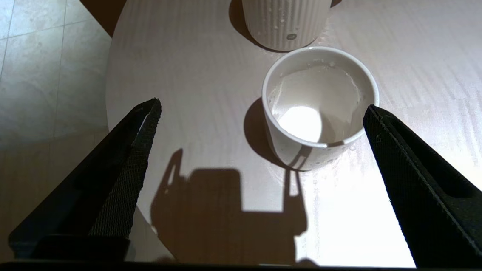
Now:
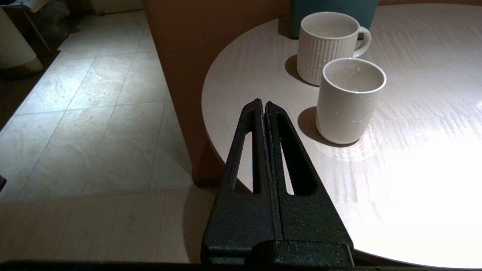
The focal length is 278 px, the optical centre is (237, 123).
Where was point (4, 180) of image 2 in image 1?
out of view
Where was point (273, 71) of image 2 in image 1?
[211, 24]
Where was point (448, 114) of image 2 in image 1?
[472, 94]
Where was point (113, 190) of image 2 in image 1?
[85, 129]
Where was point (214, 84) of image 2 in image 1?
[122, 59]
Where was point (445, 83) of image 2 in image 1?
[478, 29]
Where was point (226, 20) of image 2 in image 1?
out of view
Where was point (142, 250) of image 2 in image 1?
hidden
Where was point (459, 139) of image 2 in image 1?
[481, 144]
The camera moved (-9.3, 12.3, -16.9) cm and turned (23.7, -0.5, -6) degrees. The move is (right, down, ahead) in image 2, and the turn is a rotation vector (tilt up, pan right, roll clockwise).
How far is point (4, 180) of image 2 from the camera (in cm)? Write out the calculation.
In image 1: out of view, so can't triangulate
Estimated depth ≈ 130.9 cm
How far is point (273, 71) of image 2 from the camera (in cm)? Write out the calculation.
In image 1: (211, 24)
Lens distortion: small
With the camera's turn undone = (211, 24) rotated by (-23.7, 0.5, 6) degrees = (219, 141)
Disparity in y = 141 - 71 = 70 px
Pixels from centre = 141 - 123 = 18 px
Depth = (focal length * move down - pixels from centre * move ahead) / disparity = (278 * 12.3 - 18 * (-16.9)) / 70 = (3419.4 - (-304.2)) / 70 = 3723.6 / 70 = 53.2 cm
